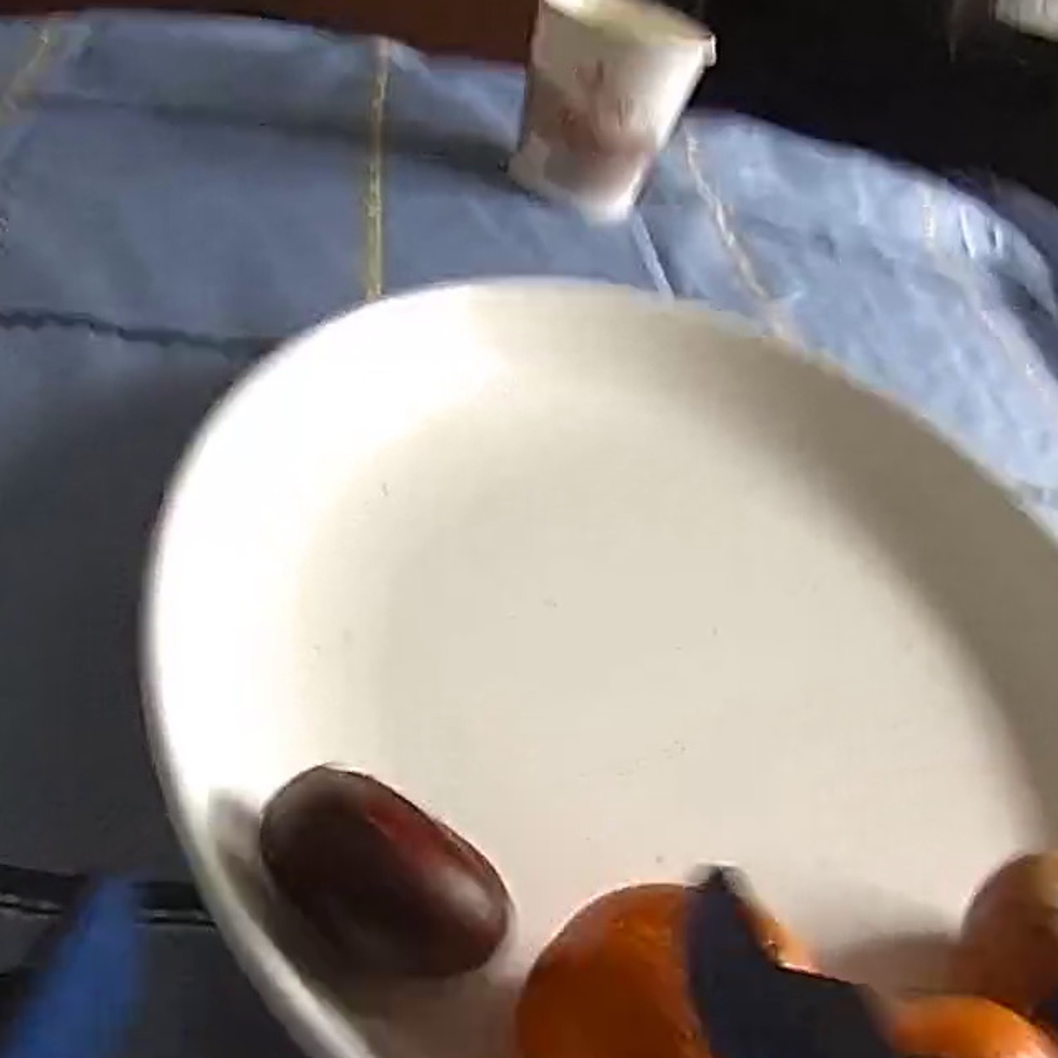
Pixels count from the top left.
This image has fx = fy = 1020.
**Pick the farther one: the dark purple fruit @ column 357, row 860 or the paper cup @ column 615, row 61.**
paper cup

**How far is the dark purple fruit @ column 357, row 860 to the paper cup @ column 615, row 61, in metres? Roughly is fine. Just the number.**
0.32

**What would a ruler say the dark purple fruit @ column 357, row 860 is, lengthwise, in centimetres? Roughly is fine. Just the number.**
4

